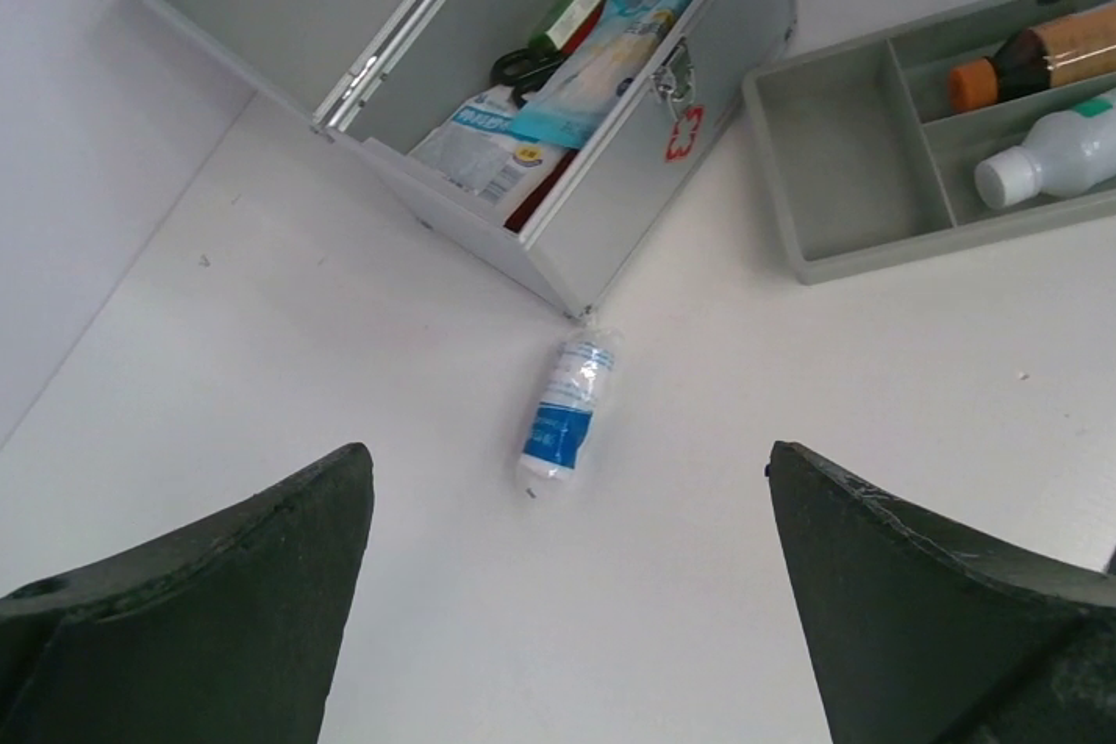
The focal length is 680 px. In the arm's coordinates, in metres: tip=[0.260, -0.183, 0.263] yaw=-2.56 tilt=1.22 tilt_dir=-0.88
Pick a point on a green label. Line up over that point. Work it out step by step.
Green label: at (1093, 108)
Where the gripper would land: (708, 547)
Offset right in the image ≈ 0.217 m
Offset up in the image ≈ 0.209 m
Image right, in the arm's axes = (cos(yaw), sin(yaw)) = (cos(-2.56), sin(-2.56)) = (-0.836, -0.549)
Image up, in the arm's axes = (-sin(yaw), cos(yaw)) = (0.549, -0.836)
Move = offset right × image right + offset up × image up = 0.217 × (-0.836, -0.549) + 0.209 × (0.549, -0.836) = (-0.067, -0.294) m
New position = tip + move = (0.260, -0.183) + (-0.067, -0.294) = (0.193, -0.477) m
Length of the move = √((-0.067)² + (-0.294)²) = 0.302 m
Lined up before the move (within 0.02 m)? 0.302 ≥ 0.02, so no
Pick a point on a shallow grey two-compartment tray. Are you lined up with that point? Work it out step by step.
Shallow grey two-compartment tray: at (871, 155)
Where the gripper would land: (708, 547)
Offset right in the image ≈ 0.118 m
Offset up in the image ≈ 0.232 m
Image right, in the arm's axes = (cos(yaw), sin(yaw)) = (cos(-2.56), sin(-2.56)) = (-0.836, -0.549)
Image up, in the arm's axes = (-sin(yaw), cos(yaw)) = (0.549, -0.836)
Move = offset right × image right + offset up × image up = 0.118 × (-0.836, -0.549) + 0.232 × (0.549, -0.836) = (0.029, -0.259) m
New position = tip + move = (0.260, -0.183) + (0.029, -0.259) = (0.289, -0.442) m
Length of the move = √(0.029² + (-0.259)²) = 0.261 m
Lined up (within 0.02 m)? 0.261 ≥ 0.02, so no
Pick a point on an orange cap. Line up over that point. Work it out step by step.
Orange cap: at (972, 78)
Where the gripper would land: (708, 547)
Offset right in the image ≈ 0.170 m
Offset up in the image ≈ 0.247 m
Image right, in the arm's axes = (cos(yaw), sin(yaw)) = (cos(-2.56), sin(-2.56)) = (-0.836, -0.549)
Image up, in the arm's axes = (-sin(yaw), cos(yaw)) = (0.549, -0.836)
Move = offset right × image right + offset up × image up = 0.170 × (-0.836, -0.549) + 0.247 × (0.549, -0.836) = (-0.007, -0.300) m
New position = tip + move = (0.260, -0.183) + (-0.007, -0.300) = (0.253, -0.483) m
Length of the move = √((-0.007)² + (-0.300)²) = 0.300 m
Lined up before the move (within 0.02 m)? 0.300 ≥ 0.02, so no
